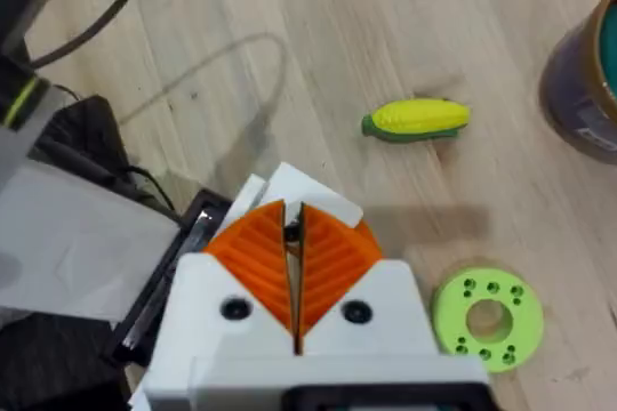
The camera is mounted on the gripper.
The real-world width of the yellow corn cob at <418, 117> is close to 3.6 cm.
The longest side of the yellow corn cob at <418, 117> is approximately 8.9 cm.
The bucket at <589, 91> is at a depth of 28.6 cm.
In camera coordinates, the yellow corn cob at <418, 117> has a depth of 34.8 cm.
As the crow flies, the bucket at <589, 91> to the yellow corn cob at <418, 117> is 11.6 cm.
